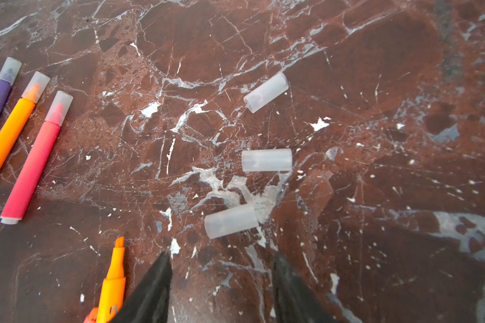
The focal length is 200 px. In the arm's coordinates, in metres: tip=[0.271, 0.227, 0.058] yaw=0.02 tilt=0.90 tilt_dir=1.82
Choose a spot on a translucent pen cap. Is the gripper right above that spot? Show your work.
Translucent pen cap: at (62, 100)
Spot straight below the gripper: (240, 253)
Error right in the image ~ -0.197 m
Error up in the image ~ 0.143 m
Image right, in the arm's axes = (cos(yaw), sin(yaw)) = (cos(0.02), sin(0.02)) = (1.000, 0.020)
Image up, in the arm's axes = (-sin(yaw), cos(yaw)) = (-0.020, 1.000)
Move = error right * image right + error up * image up = -0.197 * (1.000, 0.020) + 0.143 * (-0.020, 1.000) = (-0.200, 0.139) m
Goal = tip + move = (0.271, 0.227) + (-0.200, 0.139) = (0.071, 0.366) m
Distance to move = sqrt((-0.200)**2 + 0.139**2) = 0.244 m
Lined up (within 0.02 m)? 0.244 >= 0.02, so no
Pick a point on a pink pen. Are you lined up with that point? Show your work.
Pink pen: at (27, 181)
Spot straight below the gripper: (240, 253)
Error right in the image ~ -0.209 m
Error up in the image ~ 0.056 m
Image right, in the arm's axes = (cos(yaw), sin(yaw)) = (cos(0.02), sin(0.02)) = (1.000, 0.020)
Image up, in the arm's axes = (-sin(yaw), cos(yaw)) = (-0.020, 1.000)
Move = error right * image right + error up * image up = -0.209 * (1.000, 0.020) + 0.056 * (-0.020, 1.000) = (-0.210, 0.052) m
Goal = tip + move = (0.271, 0.227) + (-0.210, 0.052) = (0.061, 0.279) m
Distance to move = sqrt((-0.210)**2 + 0.052**2) = 0.216 m
Lined up (within 0.02 m)? 0.216 >= 0.02, so no
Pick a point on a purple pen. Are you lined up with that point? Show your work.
Purple pen: at (7, 79)
Spot straight below the gripper: (240, 253)
Error right in the image ~ -0.317 m
Error up in the image ~ 0.196 m
Image right, in the arm's axes = (cos(yaw), sin(yaw)) = (cos(0.02), sin(0.02)) = (1.000, 0.020)
Image up, in the arm's axes = (-sin(yaw), cos(yaw)) = (-0.020, 1.000)
Move = error right * image right + error up * image up = -0.317 * (1.000, 0.020) + 0.196 * (-0.020, 1.000) = (-0.321, 0.190) m
Goal = tip + move = (0.271, 0.227) + (-0.321, 0.190) = (-0.050, 0.417) m
Distance to move = sqrt((-0.321)**2 + 0.190**2) = 0.373 m
Lined up (within 0.02 m)? 0.373 >= 0.02, so no
